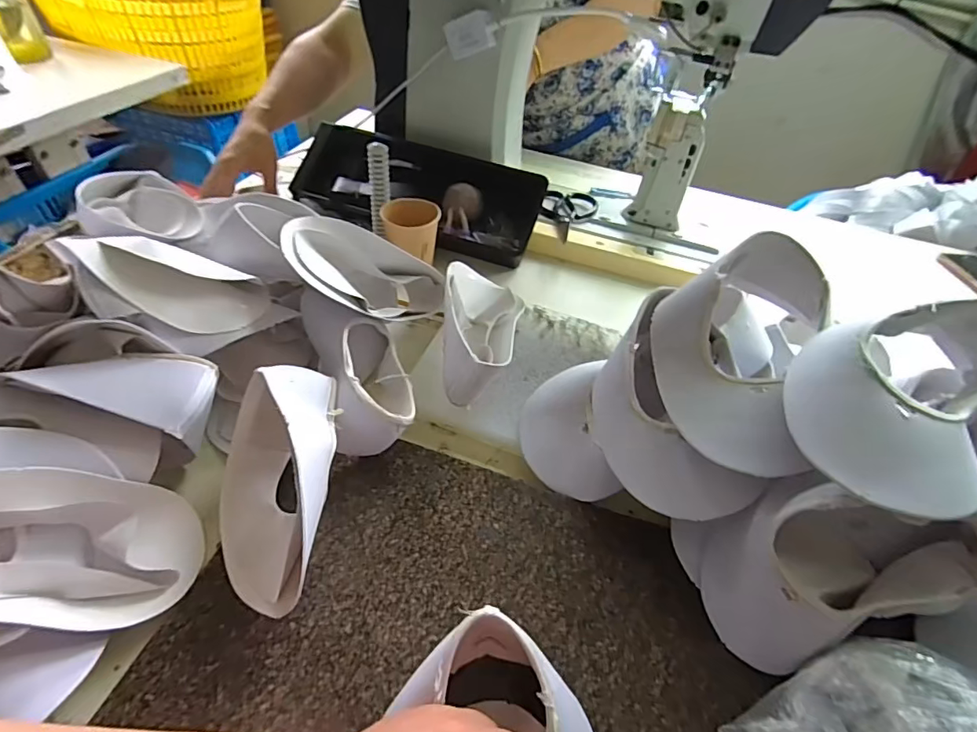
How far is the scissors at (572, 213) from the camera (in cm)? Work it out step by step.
Edges: (558, 237), (597, 201)
Real span across the line of sight ~ 8.3 cm
Span in the image = sqrt((597 - 558)**2 + (237 - 201)**2) = 53 px
Focal length ~ 490 px
Depth = focal length * real span / span in the image = 490 * 8.3 / 53 = 76.7 cm
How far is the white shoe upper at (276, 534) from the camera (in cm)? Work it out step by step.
Edges: (300, 366), (250, 607)
Real span across the line of sight ~ 19.2 cm
Span in the image = sqrt((300 - 250)**2 + (607 - 366)**2) = 246 px
Depth = focal length * real span / span in the image = 490 * 19.2 / 246 = 38.2 cm
